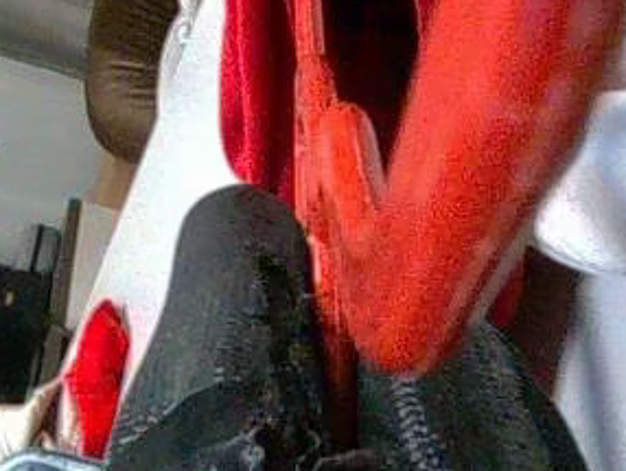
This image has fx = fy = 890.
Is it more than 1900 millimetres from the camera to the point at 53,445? Nope
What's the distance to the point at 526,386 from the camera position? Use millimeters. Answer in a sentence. That's 68 millimetres.
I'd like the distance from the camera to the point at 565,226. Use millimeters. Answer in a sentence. It's roughly 194 millimetres from the lens.
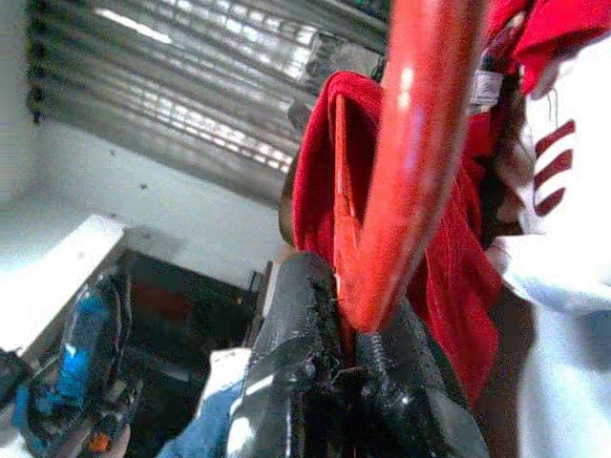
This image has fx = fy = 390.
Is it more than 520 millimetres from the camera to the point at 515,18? Nope
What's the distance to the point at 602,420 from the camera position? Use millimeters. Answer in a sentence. That's 163 millimetres.
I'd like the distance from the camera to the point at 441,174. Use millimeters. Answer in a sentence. It's roughly 51 millimetres from the lens.
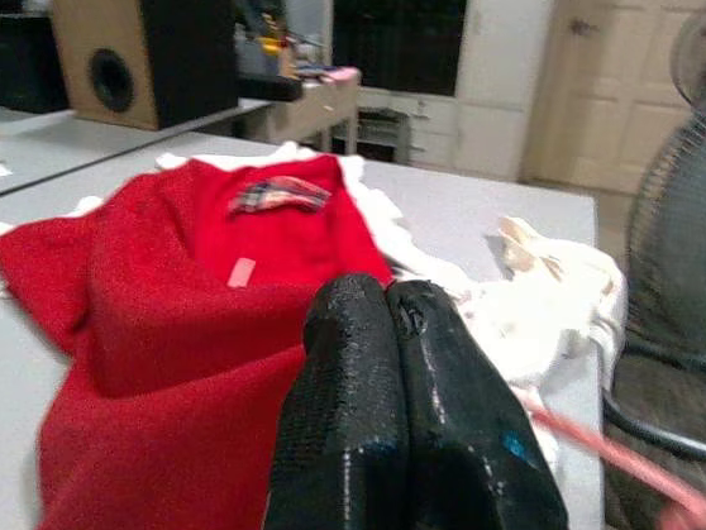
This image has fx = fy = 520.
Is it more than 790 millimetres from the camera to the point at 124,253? Nope
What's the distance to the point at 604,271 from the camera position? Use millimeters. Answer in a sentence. That's 481 millimetres.
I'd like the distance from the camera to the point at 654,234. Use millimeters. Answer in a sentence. It's roughly 743 millimetres from the lens.
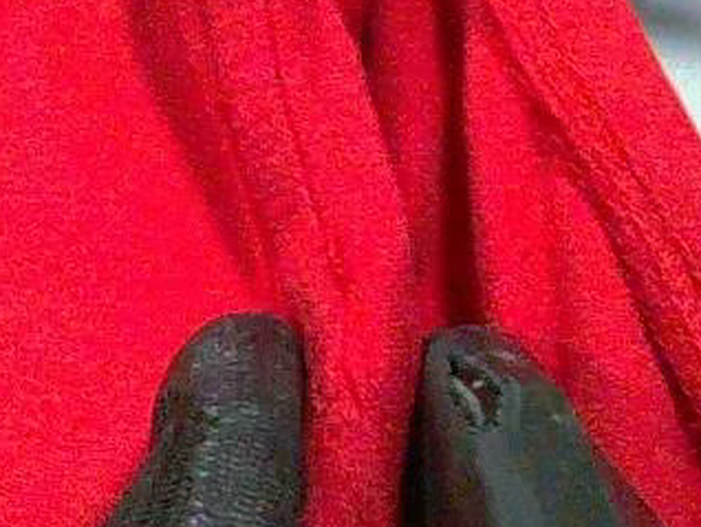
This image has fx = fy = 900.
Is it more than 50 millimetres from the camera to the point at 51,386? Yep
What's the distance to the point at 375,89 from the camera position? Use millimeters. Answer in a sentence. That's 116 millimetres.
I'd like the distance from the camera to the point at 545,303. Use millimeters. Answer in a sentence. It's roughly 103 millimetres from the lens.
